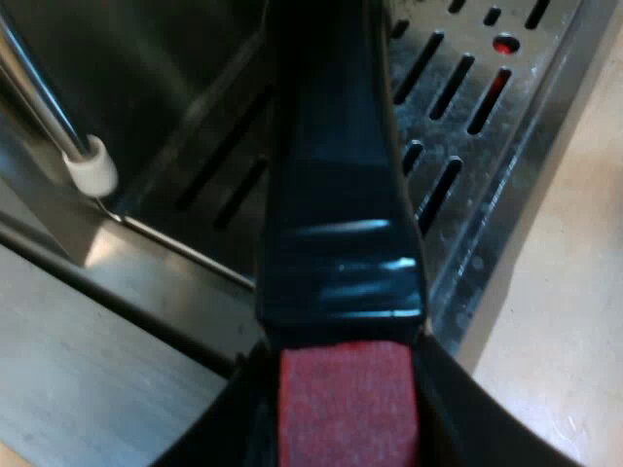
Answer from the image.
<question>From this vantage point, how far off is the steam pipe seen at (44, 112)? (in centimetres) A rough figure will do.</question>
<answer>Close to 16 cm.</answer>
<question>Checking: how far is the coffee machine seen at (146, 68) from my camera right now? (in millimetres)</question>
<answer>Close to 199 mm.</answer>
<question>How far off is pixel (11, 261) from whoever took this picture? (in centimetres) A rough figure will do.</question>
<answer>Depth: 21 cm.</answer>
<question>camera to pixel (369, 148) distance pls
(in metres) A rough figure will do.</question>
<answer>Depth: 0.10 m.</answer>
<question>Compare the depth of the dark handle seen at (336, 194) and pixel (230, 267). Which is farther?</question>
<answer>I think pixel (230, 267).</answer>
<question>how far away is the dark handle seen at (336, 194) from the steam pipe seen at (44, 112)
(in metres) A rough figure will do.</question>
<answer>Straight line: 0.10 m.</answer>
